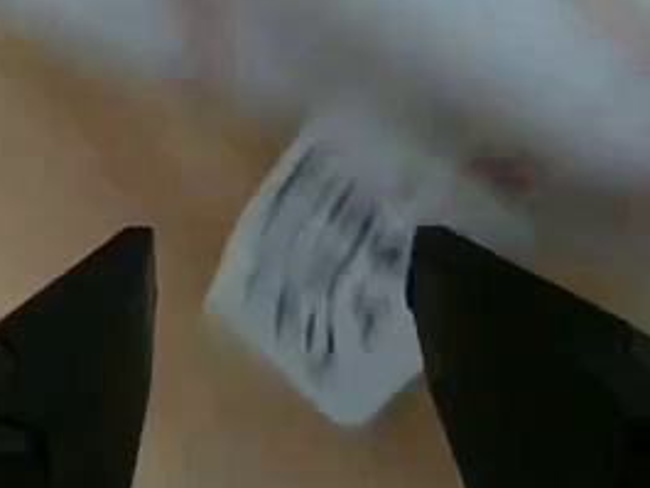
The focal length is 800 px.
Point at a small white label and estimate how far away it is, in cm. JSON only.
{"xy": [322, 275], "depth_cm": 12.7}
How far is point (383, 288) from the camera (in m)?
0.125
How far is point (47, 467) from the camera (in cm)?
5.9
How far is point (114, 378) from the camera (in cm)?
7.8
